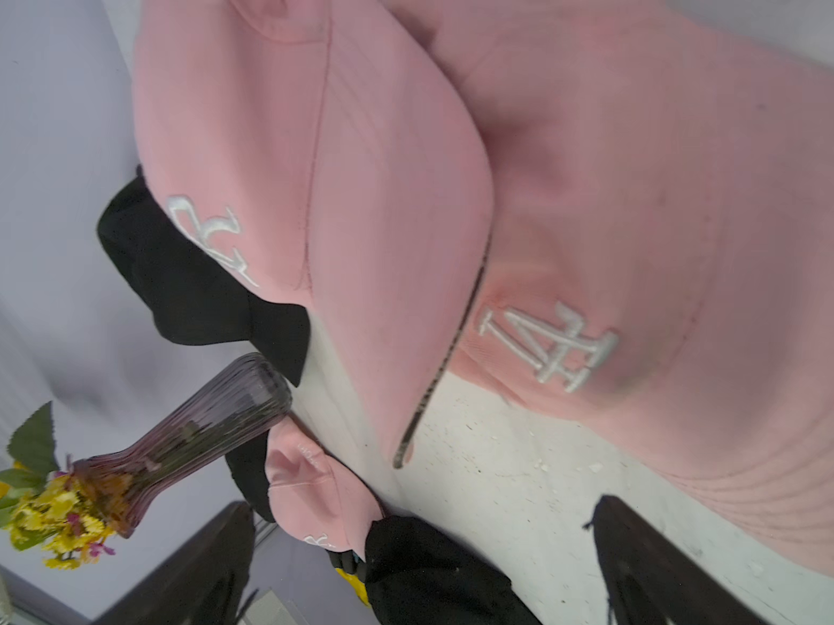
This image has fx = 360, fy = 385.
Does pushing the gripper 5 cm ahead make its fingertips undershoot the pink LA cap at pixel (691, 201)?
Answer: nope
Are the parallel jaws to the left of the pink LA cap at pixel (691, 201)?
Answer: yep
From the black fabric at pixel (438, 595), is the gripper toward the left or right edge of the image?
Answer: left
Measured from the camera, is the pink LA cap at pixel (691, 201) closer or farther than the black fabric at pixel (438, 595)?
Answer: closer
